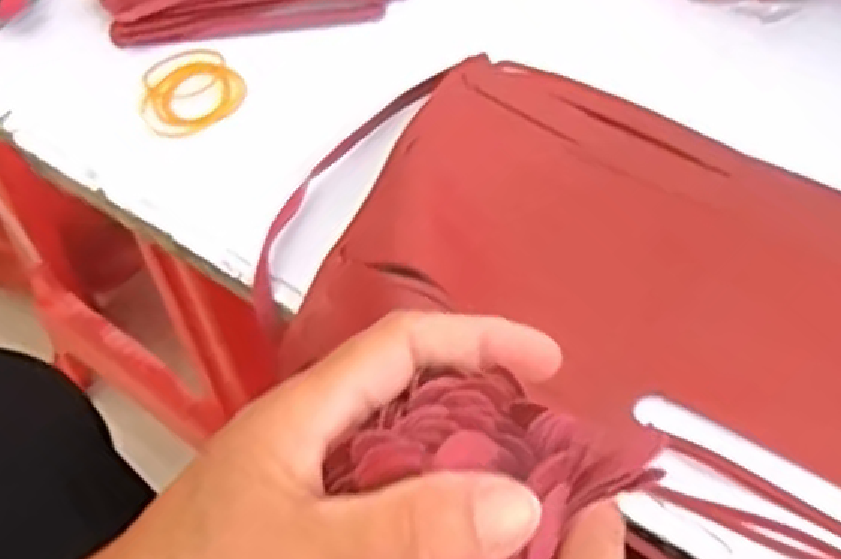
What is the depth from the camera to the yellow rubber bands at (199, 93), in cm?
53.9
